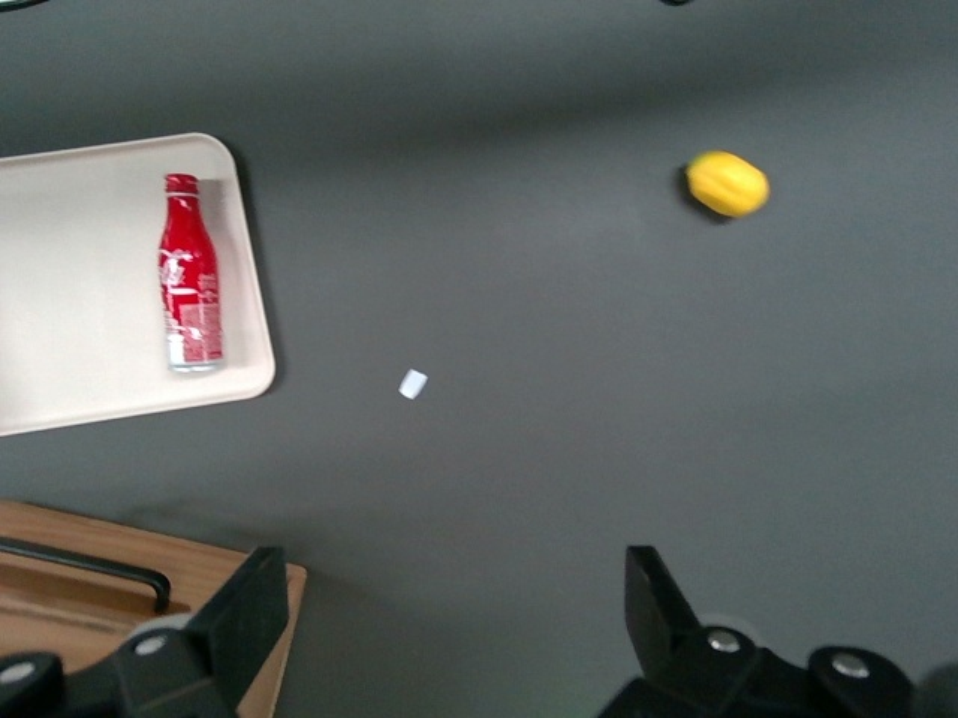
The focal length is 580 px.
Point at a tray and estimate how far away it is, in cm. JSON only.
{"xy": [75, 223], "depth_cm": 57.7}
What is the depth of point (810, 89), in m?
0.61
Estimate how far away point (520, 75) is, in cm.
58.8
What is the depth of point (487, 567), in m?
0.65
